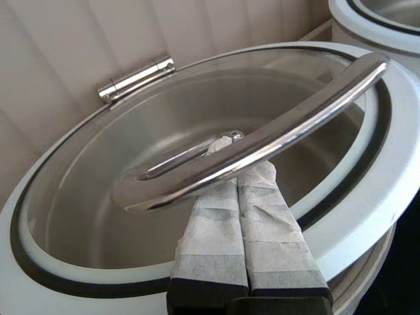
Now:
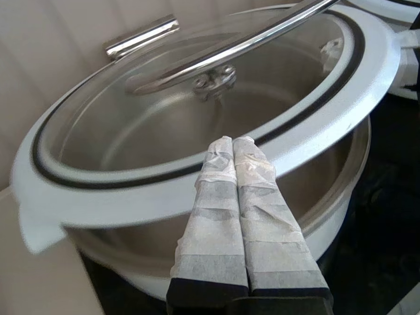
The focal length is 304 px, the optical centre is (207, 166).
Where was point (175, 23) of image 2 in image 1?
[170, 61]
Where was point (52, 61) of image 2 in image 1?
[41, 107]
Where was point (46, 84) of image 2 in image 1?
[35, 132]
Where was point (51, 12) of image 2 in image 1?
[38, 58]
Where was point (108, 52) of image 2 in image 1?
[100, 95]
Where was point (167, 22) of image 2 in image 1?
[161, 61]
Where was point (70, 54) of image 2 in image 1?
[60, 99]
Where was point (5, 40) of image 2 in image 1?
out of view
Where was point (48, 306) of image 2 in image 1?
out of view
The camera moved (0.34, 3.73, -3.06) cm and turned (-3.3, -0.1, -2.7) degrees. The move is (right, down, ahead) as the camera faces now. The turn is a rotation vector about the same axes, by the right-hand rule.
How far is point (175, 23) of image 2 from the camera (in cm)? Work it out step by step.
In image 1: (170, 61)
Lens distortion: small
Without the rotation = (170, 61) rotated by (3.3, 0.1, 2.7) degrees = (175, 39)
Parallax in y = 39 - 23 = 16 px
Pixels from centre = 39 - 166 = -127 px
Depth = (focal length * move down - pixels from centre * move ahead) / parallax = (304 * 3.73 - (-127) * (-3.06)) / 16 = (1133.92 - 388.62) / 16 = 745.3 / 16 = 46.6 cm
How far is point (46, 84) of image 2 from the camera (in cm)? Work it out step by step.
In image 1: (35, 132)
Lens distortion: small
Without the rotation = (35, 132) rotated by (3.3, 0.1, 2.7) degrees = (36, 106)
Parallax in y = 106 - 84 = 22 px
Pixels from centre = 106 - 166 = -60 px
Depth = (focal length * move down - pixels from centre * move ahead) / parallax = (304 * 3.73 - (-60) * (-3.06)) / 22 = (1133.92 - 183.6) / 22 = 950.32 / 22 = 43.2 cm
